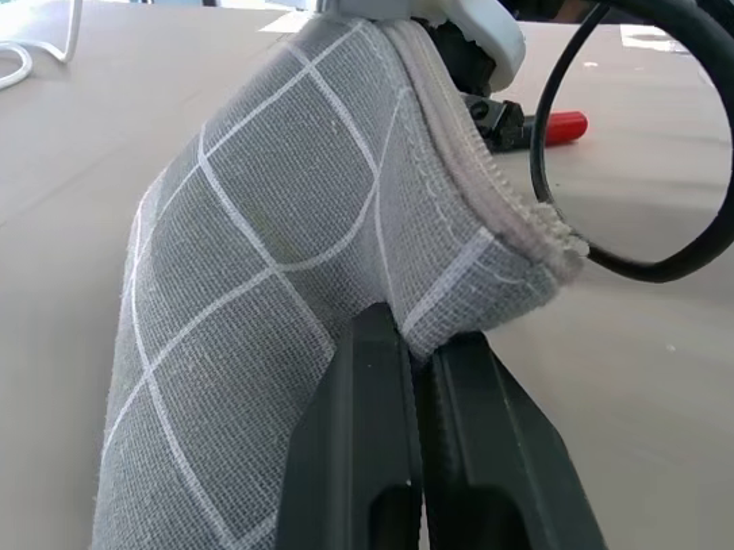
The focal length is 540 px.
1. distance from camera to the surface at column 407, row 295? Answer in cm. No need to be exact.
About 7cm.
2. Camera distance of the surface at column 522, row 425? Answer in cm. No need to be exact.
About 6cm.
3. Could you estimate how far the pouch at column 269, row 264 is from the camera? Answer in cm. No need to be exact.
About 11cm.
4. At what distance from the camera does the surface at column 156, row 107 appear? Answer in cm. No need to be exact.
About 35cm.
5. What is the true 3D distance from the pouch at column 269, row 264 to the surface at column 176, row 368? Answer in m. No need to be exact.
About 0.03m.
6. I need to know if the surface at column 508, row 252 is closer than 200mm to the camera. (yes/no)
Yes.
